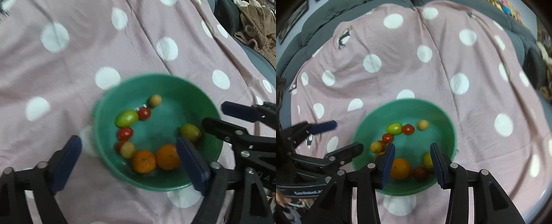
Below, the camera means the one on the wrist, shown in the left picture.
Operator: Can you tell how far the pink cloth at (63, 71) is from the camera, in centimetres?
Robot: ~29.2 centimeters
Operator: What's the distance from my viewpoint to the green bowl at (196, 98), in centimetres?
Robot: ~24.9 centimeters
Operator: What depth does the camera see the spot at (232, 62) at, in centimetres?
Robot: ~36.9 centimeters
Operator: At what distance from the camera does the spot at (83, 108) appear, in centimetres?
Robot: ~27.8 centimeters
Operator: the depth at the small tan fruit at (154, 101), in centimetres?
Robot: ~28.3 centimeters
Operator: How far does the spot at (125, 48) lie from the point of view of this shot, in centimetres?
Robot: ~36.8 centimeters
Operator: Less than 10 centimeters from the camera: is that where the spot at (166, 209) is?
Robot: Nope
